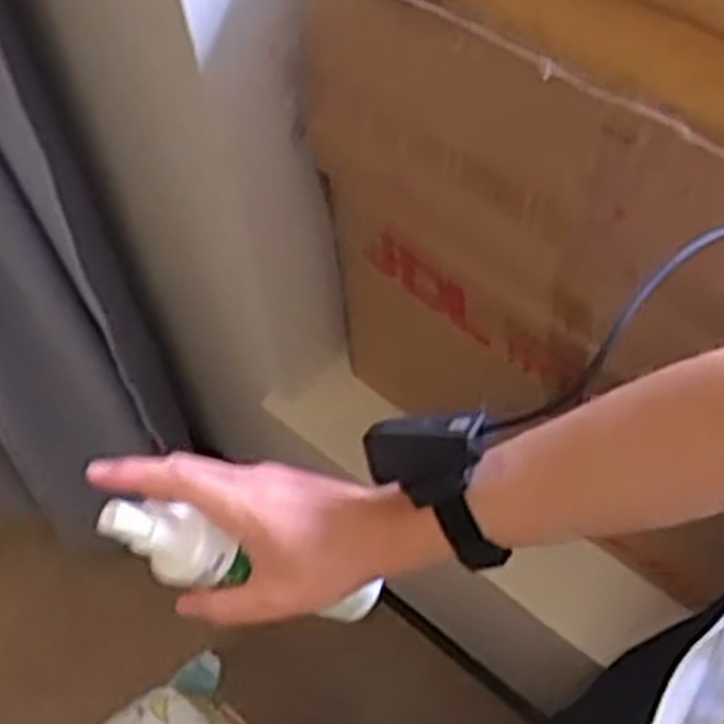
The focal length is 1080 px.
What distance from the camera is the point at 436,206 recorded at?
92.9 cm

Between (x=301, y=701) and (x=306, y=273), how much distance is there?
2.092ft

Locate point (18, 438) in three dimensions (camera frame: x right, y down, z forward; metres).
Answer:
(-0.437, 0.097, 1.440)

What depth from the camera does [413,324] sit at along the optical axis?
3.646ft

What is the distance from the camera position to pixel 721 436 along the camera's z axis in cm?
52.3

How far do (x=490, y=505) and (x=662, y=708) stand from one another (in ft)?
0.631

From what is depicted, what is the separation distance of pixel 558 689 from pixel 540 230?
874 millimetres

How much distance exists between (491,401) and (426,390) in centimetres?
8.3

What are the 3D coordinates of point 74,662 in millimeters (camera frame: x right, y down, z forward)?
(-424, 448, 1676)

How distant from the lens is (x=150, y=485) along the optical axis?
612 mm

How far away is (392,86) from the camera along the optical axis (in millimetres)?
859

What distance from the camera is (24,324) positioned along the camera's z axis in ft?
4.096

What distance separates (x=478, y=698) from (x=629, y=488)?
1106 mm

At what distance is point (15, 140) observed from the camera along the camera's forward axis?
3.467ft

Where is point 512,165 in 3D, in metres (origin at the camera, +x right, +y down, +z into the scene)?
(0.120, -0.155, 0.839)

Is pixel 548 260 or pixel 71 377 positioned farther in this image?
pixel 71 377

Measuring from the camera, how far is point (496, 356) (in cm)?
108.7

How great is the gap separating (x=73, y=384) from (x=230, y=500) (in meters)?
0.782

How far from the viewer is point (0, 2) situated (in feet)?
3.490
